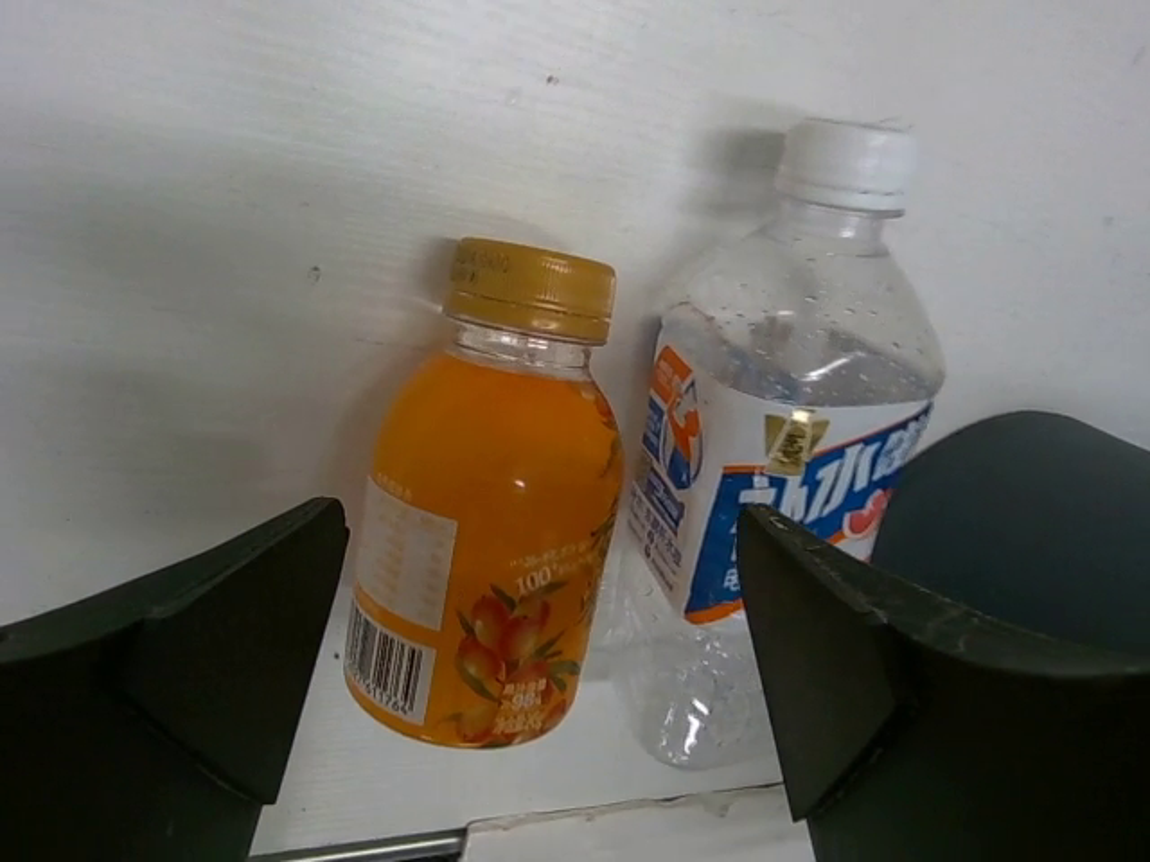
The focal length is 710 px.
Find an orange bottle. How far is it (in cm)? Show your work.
Location: (496, 467)
Endpoints: (442, 744), (541, 251)
Size in the image = √((541 - 442)² + (744 - 251)²) = 503 px
Physical size ≈ 11.4 cm
Depth = focal length · physical size / size in the image = 710 · 11.4 / 503 = 16.1 cm
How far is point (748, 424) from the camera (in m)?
0.166
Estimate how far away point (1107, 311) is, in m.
0.274
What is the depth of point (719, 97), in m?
0.184
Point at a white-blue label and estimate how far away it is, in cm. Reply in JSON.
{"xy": [725, 449], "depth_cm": 17.2}
